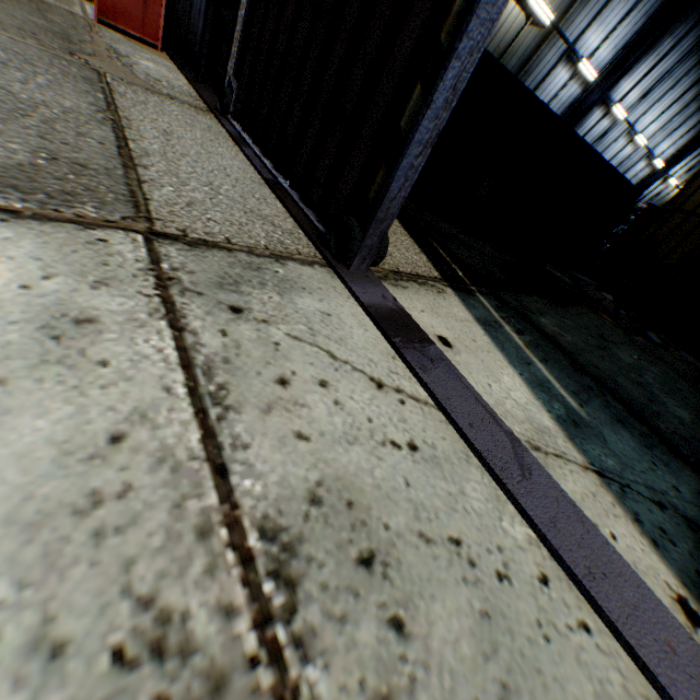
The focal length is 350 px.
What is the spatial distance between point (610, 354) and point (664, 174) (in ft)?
95.3

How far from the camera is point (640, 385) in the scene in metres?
4.78

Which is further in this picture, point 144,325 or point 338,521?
point 144,325

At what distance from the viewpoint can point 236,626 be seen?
1066 millimetres

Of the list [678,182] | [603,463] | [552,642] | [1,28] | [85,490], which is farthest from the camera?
[678,182]

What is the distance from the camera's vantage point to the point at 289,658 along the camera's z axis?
106 cm

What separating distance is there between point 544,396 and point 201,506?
302 cm

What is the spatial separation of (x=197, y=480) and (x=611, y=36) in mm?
22232

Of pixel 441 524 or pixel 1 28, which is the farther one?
pixel 1 28

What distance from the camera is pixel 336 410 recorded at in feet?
6.33

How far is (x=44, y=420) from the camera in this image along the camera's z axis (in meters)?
1.26

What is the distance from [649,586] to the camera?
6.44 feet

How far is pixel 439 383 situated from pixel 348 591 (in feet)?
5.00

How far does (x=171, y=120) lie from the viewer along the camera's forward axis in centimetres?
452

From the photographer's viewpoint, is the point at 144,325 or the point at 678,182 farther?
the point at 678,182

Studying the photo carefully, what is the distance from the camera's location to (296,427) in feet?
5.67

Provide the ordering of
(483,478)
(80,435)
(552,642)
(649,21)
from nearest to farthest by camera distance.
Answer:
(80,435), (552,642), (483,478), (649,21)

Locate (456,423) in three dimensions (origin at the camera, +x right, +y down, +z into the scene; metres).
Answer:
(0.68, 0.47, 2.24)

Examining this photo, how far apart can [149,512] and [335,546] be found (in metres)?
0.69

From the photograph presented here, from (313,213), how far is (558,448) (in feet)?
10.7

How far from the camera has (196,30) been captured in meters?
7.47

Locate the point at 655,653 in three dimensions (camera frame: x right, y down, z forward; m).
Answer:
(1.39, 1.38, 1.59)

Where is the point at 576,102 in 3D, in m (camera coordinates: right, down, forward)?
(10.97, -11.98, 16.92)
